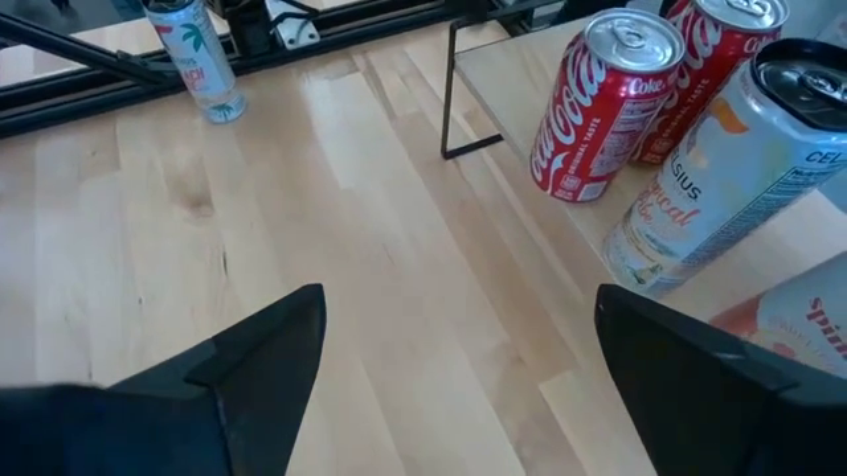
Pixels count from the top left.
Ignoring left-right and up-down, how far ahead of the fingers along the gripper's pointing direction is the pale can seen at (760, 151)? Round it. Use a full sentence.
In the pointing direction, the distance still to close between the jaws and the pale can seen at (760, 151) is 3 in.
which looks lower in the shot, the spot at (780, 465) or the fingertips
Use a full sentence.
In the shot, the spot at (780, 465) appears lower than the fingertips.
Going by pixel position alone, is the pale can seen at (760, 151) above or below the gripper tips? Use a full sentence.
The pale can seen at (760, 151) appears above the gripper tips in the picture.
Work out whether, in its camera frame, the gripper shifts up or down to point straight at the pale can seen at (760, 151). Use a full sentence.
To face the pale can seen at (760, 151) head-on, the arm should shift in its camera frame up.
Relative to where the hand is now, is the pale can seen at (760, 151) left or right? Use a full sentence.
With the gripper as reference, the pale can seen at (760, 151) sits to the right.
